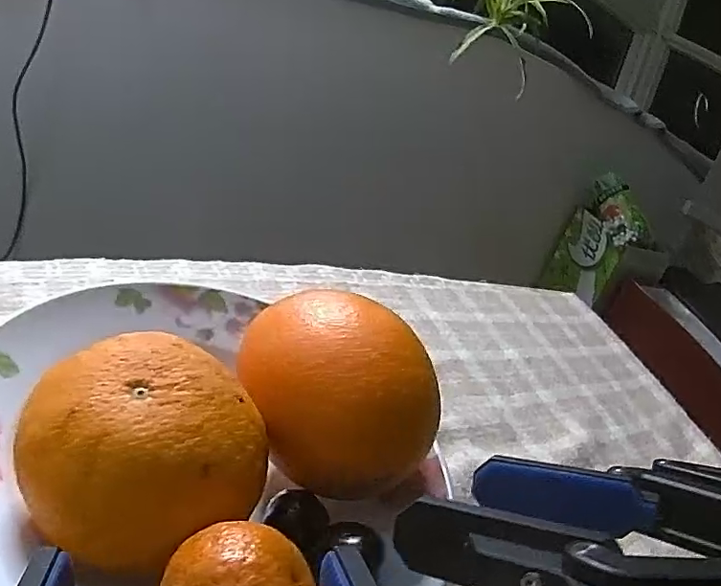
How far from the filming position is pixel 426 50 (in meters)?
0.648

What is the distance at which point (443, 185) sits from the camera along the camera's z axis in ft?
2.540

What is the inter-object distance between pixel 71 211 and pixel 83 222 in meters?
0.020

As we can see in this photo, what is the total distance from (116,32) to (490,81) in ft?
1.481

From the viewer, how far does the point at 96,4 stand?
0.449 meters

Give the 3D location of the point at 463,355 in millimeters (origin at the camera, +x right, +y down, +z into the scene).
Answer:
(63, 36, 353)

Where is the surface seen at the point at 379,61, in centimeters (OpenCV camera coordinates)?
(3.4, -25.9, 63.0)

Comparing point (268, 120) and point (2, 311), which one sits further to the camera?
point (268, 120)

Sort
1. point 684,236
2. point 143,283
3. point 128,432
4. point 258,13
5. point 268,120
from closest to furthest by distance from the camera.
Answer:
point 128,432 → point 143,283 → point 258,13 → point 268,120 → point 684,236

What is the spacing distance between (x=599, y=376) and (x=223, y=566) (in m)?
0.363

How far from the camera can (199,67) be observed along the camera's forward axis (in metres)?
0.536

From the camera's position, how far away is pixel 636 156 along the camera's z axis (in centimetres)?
93.4

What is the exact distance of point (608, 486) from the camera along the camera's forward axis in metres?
0.160

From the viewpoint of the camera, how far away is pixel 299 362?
17.7 cm

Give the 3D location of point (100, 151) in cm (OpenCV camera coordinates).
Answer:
(-24.6, -14.8, 53.1)

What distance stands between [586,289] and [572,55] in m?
1.203

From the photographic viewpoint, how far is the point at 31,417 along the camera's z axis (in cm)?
13.6

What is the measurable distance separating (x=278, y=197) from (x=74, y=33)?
0.292 m

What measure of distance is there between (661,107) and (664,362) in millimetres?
1558

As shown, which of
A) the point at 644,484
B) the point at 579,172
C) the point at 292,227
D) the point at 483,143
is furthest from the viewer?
the point at 579,172

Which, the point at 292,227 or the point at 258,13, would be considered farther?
the point at 292,227

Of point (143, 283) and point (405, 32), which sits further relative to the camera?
point (405, 32)

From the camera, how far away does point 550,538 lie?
118mm
